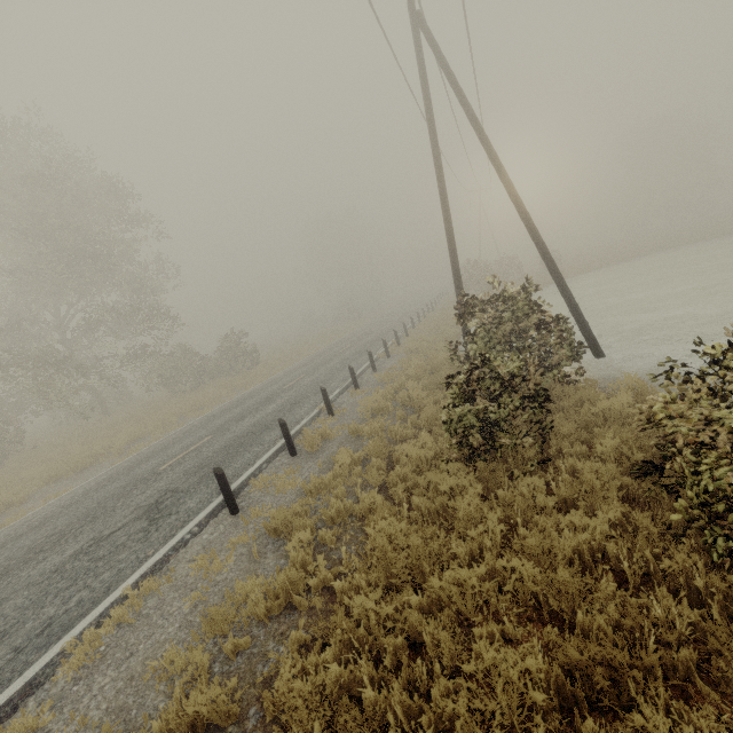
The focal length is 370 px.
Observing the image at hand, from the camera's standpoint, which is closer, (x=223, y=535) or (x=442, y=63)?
(x=223, y=535)

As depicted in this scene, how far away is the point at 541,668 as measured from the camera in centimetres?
314

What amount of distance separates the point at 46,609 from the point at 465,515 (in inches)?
266

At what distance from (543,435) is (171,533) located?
7317mm

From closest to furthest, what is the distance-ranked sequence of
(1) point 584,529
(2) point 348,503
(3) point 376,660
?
(3) point 376,660
(1) point 584,529
(2) point 348,503

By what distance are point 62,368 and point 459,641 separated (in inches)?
906

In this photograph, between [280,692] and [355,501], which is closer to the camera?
[280,692]

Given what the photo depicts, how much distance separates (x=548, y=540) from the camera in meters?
4.25

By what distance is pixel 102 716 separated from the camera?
13.2ft

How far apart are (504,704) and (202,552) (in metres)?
5.44

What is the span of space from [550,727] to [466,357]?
295 inches

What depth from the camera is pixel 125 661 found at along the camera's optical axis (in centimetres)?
468

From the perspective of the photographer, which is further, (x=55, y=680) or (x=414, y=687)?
(x=55, y=680)

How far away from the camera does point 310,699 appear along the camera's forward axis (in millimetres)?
3391

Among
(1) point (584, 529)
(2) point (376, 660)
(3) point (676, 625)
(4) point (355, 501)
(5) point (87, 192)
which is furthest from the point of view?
(5) point (87, 192)

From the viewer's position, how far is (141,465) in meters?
11.9

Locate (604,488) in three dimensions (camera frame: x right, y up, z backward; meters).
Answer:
(3.21, -1.65, -4.95)

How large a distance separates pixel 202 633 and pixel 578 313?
455 inches

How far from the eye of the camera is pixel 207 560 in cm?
628

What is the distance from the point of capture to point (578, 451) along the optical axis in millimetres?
6156

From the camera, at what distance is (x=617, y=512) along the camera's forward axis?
4352 millimetres

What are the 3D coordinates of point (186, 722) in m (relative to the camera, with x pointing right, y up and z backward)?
(-1.67, -3.30, -3.40)
